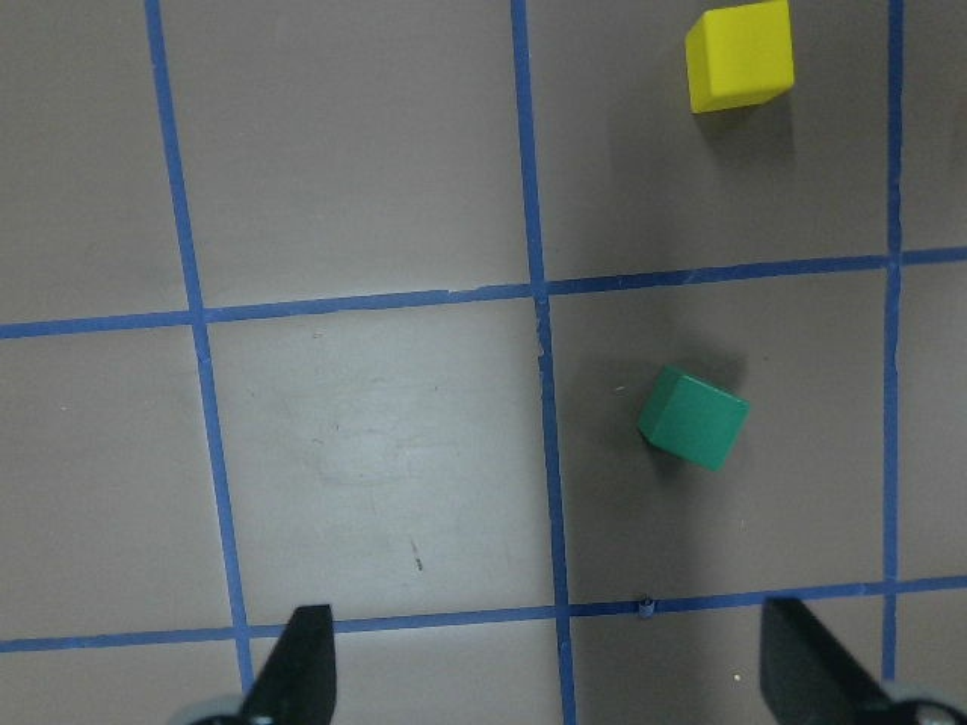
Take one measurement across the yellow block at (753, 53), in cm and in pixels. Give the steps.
True size ≈ 6.1 cm
Opposite edges: (688, 63), (791, 48)
Size in pixels = √((791 - 688)² + (63 - 48)²) = 104 px
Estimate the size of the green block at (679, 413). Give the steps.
True size ≈ 6.1 cm
Opposite edges: (648, 399), (735, 438)
Size in pixels = √((735 - 648)² + (438 - 399)²) = 95 px
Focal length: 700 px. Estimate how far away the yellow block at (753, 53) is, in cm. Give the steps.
Distance from the camera = focal length · true size / size in pixels = 700 · 6.1 / 104 = 41.1 cm
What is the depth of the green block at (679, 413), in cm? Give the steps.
Distance from the camera = focal length · true size / size in pixels = 700 · 6.1 / 95 = 44.9 cm
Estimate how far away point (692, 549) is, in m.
0.513
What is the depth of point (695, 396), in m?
0.443
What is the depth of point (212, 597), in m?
0.525
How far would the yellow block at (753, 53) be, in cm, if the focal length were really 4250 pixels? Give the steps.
Distance from the camera = focal length · true size / size in pixels = 4250 · 6.1 / 104 = 249.3 cm
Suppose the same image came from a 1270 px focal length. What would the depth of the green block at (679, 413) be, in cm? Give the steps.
Distance from the camera = focal length · true size / size in pixels = 1270 · 6.1 / 95 = 81.5 cm
